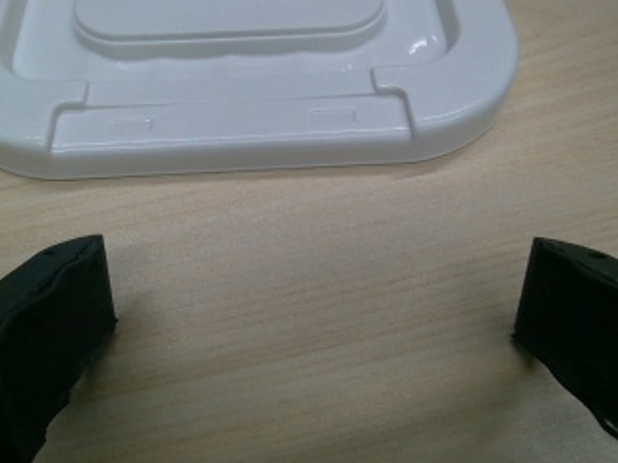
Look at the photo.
[INFO] range the white lid at column 223, row 81 to the surface at column 601, row 404: 4 inches
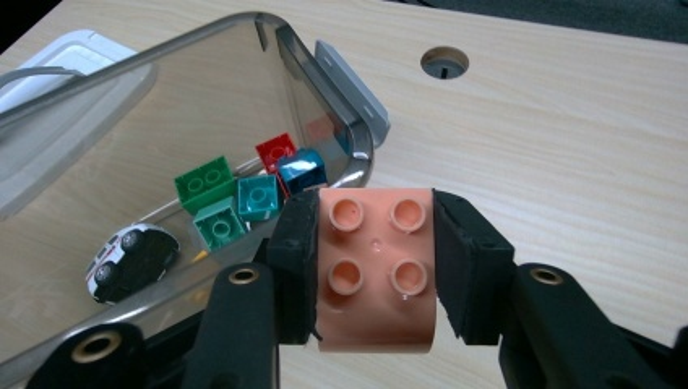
[INFO] range the bin at column 98, row 106 to the pink four-stud brick at column 375, row 263: 9 inches
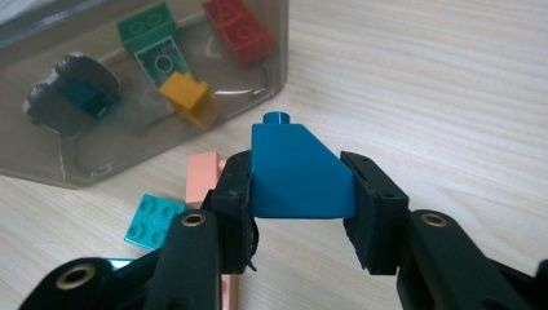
[INFO] range the yellow brick at column 189, row 97 to the red brick at column 238, row 29: 2 inches
